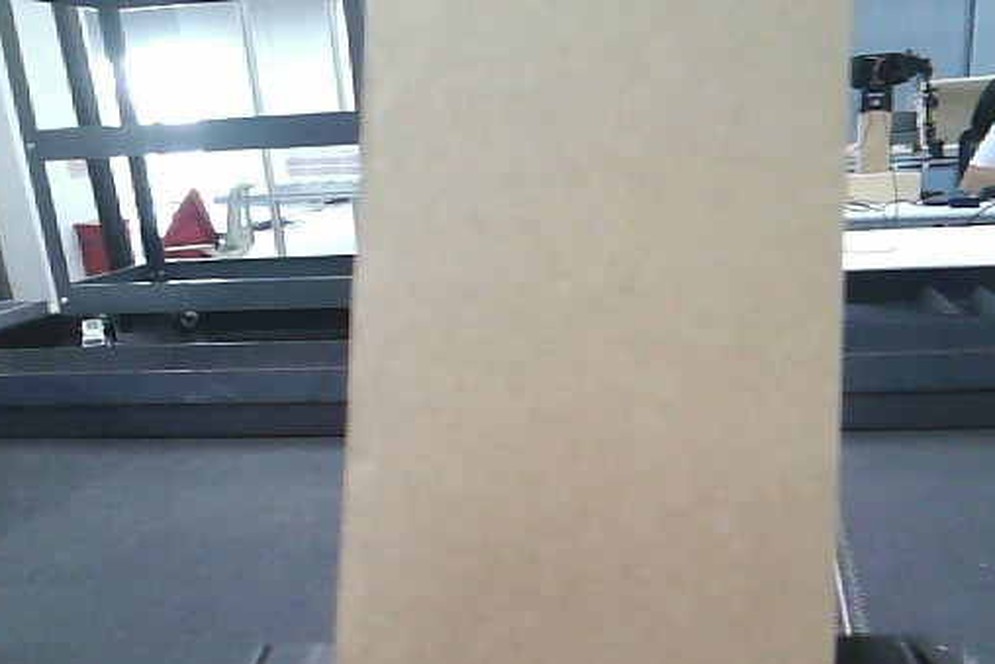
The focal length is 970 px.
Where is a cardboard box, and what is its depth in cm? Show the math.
Location: (592, 392)
Opposite edges: (348, 463), (837, 475)
Span in the image = √((837 − 348)² + (475 − 463)²) = 489 px
Real span ≈ 4.7 cm
Distance from the camera = focal length × real span / span in the image = 970 × 4.7 / 489 = 9.3 cm
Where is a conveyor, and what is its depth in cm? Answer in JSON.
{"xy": [122, 549], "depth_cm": 82.9}
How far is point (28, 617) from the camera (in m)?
0.721
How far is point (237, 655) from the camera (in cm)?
64.9
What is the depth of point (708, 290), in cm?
9.2
